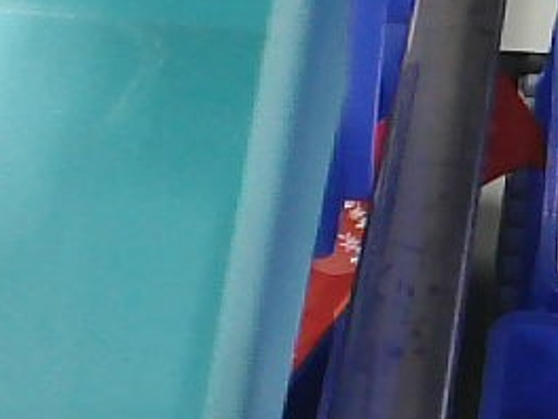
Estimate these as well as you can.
### Find the distance between pixel (100, 73) and the camera.
23.7 cm

### Which is nearer to the camera, would you say: pixel (191, 392) or the grey steel post?
pixel (191, 392)

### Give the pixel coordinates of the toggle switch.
I can't answer that: there isn't a toggle switch in the photo.

